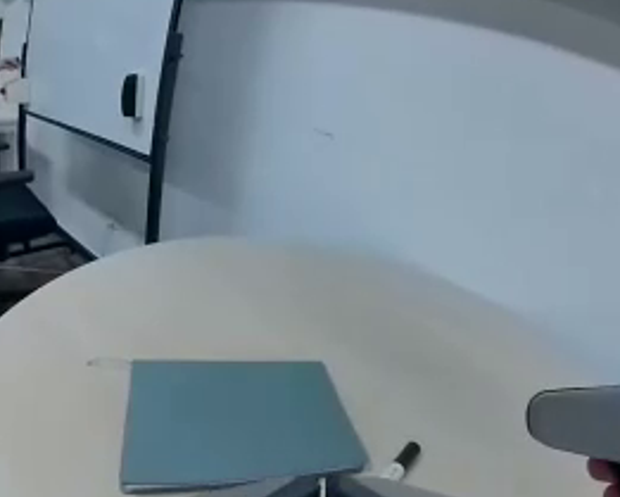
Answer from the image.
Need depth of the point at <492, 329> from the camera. It's roughly 26.5 in from the lens.
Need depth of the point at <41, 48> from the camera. It's roughly 49.9 in from the lens.
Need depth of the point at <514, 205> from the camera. It's roughly 30.2 in from the lens.
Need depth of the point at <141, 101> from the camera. It's roughly 35.8 in from the lens.
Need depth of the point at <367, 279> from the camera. It's roughly 29.7 in from the lens.
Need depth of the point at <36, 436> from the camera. It's roughly 9.9 in from the lens.
